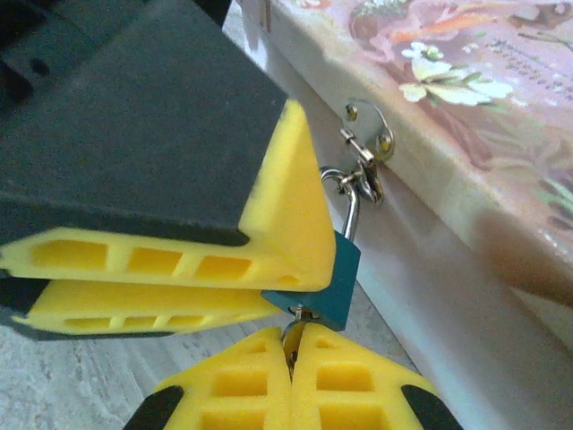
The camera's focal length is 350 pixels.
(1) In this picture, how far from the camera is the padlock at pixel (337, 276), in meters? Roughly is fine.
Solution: 0.09 meters.
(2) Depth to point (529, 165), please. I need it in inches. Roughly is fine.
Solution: 3 inches.
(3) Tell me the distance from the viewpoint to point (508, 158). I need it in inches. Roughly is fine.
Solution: 3 inches.
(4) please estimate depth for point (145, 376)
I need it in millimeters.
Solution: 127 millimeters.
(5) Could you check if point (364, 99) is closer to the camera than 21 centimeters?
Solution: Yes.
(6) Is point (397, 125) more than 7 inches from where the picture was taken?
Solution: No.
